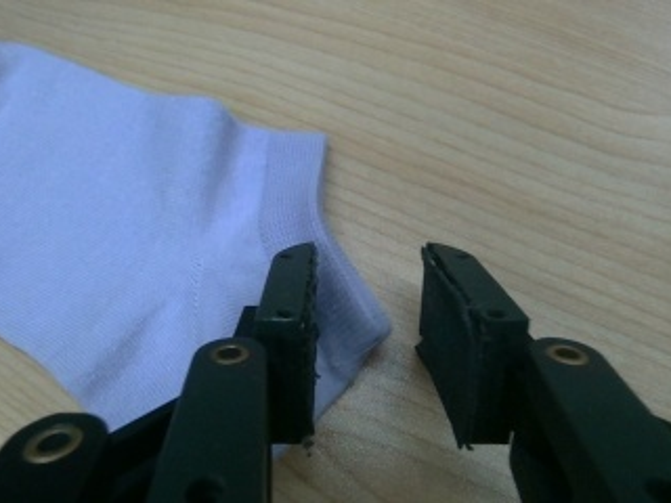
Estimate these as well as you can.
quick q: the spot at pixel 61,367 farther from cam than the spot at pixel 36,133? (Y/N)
N
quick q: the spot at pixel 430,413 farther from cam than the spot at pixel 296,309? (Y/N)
Y
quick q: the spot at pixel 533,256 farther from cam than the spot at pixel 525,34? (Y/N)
N
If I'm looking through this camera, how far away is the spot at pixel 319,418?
Estimated at 10.4 cm.
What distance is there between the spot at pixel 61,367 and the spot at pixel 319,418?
Somewhere around 6.4 cm.
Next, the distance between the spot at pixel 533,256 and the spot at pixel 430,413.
It comes to 5.0 cm.
